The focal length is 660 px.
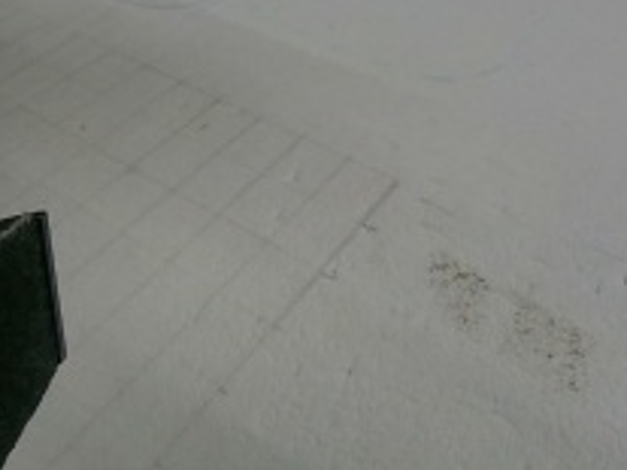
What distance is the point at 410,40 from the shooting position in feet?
0.935

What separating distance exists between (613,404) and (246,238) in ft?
0.365

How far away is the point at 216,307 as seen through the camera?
0.187m

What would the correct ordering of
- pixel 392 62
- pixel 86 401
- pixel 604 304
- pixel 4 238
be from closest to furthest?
1. pixel 4 238
2. pixel 86 401
3. pixel 604 304
4. pixel 392 62

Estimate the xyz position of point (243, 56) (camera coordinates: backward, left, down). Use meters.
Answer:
(-0.273, 0.029, -0.075)

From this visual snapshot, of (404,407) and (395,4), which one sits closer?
(404,407)

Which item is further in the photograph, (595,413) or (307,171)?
(307,171)

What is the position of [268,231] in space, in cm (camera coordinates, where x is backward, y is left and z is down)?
(-20.7, 1.4, -0.1)

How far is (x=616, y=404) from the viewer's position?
173 mm

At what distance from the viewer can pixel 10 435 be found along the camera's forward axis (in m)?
0.078

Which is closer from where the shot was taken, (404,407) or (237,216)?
(404,407)

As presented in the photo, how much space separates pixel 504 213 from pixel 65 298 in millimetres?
139

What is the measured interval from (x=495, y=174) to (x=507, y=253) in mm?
36

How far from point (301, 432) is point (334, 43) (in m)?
0.177

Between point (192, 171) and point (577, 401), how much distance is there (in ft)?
0.450

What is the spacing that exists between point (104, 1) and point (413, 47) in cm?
14.4

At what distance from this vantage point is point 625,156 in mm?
239

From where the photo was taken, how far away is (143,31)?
0.926 feet

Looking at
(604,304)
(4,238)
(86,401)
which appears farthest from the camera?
(604,304)

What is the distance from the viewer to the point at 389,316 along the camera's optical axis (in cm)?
18.8

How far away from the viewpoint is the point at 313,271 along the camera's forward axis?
0.197 m

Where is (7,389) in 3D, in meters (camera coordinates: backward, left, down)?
(-0.077, 0.036, 0.018)

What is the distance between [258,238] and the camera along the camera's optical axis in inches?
8.09
